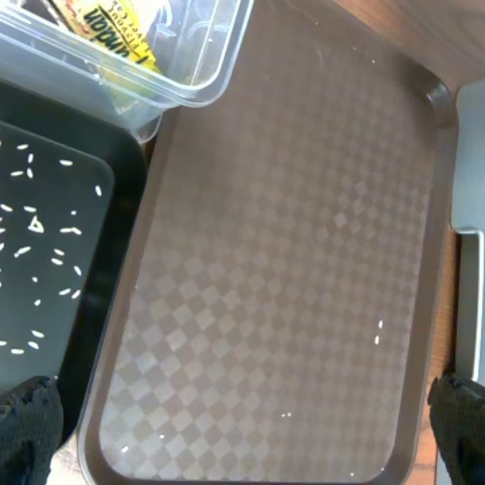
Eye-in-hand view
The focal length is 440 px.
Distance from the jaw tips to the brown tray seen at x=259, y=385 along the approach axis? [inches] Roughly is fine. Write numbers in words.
seven inches
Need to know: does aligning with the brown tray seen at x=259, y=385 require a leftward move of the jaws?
no
